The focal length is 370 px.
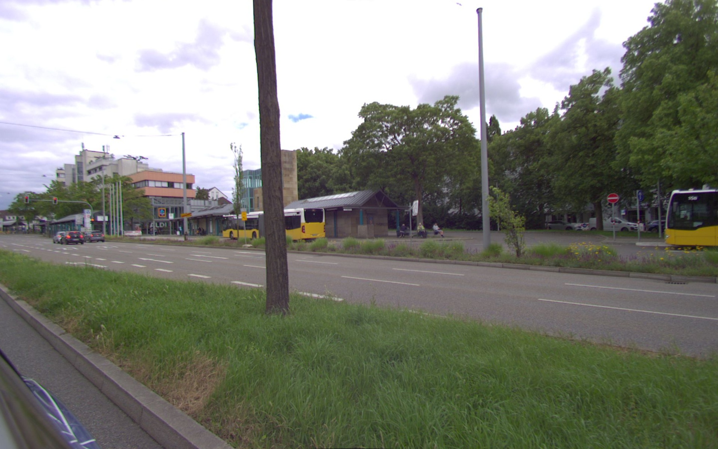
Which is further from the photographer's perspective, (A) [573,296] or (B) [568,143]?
(B) [568,143]

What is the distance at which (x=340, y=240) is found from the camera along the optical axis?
35.7m

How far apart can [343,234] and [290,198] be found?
16.5 meters

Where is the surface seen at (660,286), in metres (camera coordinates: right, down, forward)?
(7.87, 1.57, 9.55)

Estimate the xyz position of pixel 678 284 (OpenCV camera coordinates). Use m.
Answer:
(8.68, 1.58, 9.98)

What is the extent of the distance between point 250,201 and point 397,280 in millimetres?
45592

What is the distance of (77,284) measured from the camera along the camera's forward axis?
7.80 m

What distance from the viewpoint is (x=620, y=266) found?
39.7 feet

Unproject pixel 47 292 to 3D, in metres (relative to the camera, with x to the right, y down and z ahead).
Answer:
(-6.07, 1.33, 7.40)

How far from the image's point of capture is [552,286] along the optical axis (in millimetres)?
9689

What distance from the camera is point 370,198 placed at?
37.5 metres

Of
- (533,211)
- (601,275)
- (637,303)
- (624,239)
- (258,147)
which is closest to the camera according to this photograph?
(258,147)

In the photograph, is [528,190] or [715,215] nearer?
[715,215]

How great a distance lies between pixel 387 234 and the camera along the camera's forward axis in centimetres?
4125

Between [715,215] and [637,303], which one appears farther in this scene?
[715,215]

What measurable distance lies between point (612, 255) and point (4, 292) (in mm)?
17490

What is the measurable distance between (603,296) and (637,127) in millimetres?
21358

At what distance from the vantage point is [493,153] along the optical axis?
47210mm

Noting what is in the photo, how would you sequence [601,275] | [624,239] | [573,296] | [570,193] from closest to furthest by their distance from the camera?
[573,296] < [601,275] < [624,239] < [570,193]

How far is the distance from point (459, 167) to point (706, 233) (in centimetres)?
1715

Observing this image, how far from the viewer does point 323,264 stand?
16.4 metres

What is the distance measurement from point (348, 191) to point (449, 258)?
4964 cm

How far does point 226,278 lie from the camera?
11.5m
